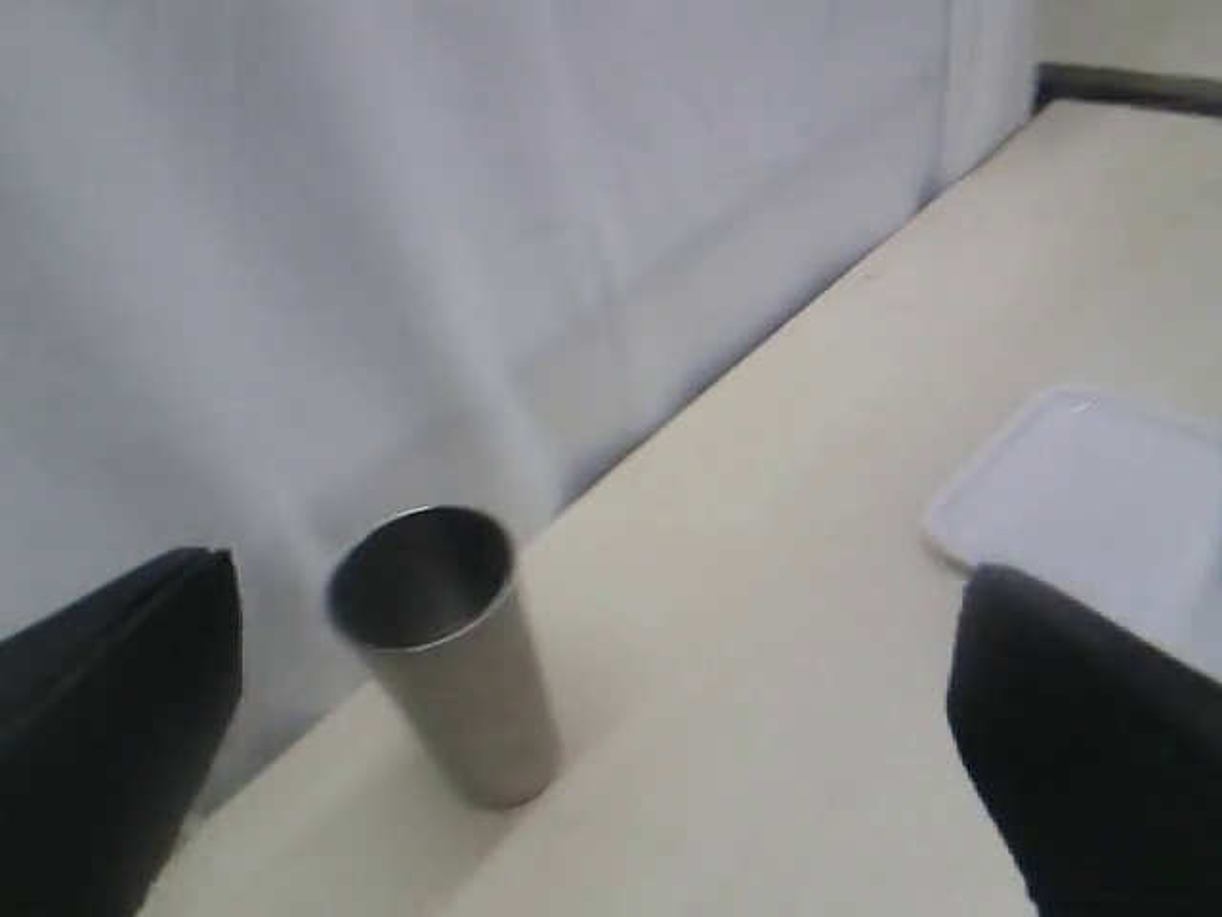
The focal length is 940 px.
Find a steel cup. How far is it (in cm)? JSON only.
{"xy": [449, 648], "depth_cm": 39.1}
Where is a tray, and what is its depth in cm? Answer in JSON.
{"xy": [1087, 476], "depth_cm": 59.0}
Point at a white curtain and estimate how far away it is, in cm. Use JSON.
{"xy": [478, 232], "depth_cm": 53.1}
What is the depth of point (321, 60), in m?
0.431
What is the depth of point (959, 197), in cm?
91.2
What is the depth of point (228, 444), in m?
0.458
